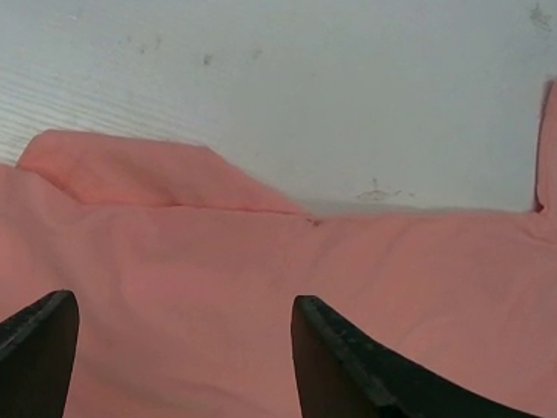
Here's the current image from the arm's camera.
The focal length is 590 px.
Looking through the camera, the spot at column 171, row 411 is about 12.4 in away.
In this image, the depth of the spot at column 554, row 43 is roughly 16.6 in.
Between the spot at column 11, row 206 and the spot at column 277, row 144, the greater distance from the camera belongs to the spot at column 277, row 144.
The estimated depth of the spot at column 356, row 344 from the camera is 4.3 in.
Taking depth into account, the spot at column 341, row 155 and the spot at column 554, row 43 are 6.9 in apart.
